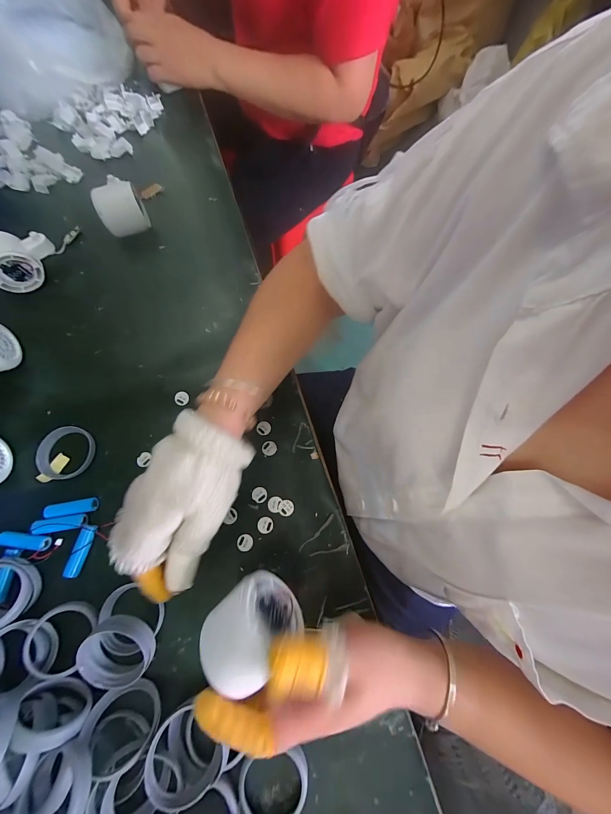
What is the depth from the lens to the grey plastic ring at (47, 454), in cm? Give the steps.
Edges: (35, 454), (95, 453)
Real size across the view ≈ 7.0 cm
Size in the image = √((95 − 35)² + (454 − 453)²) = 60 px
Focal length ≈ 290 px
Depth = focal length × real size ÷ size in the image = 290 × 7.0 ÷ 60 = 33.8 cm
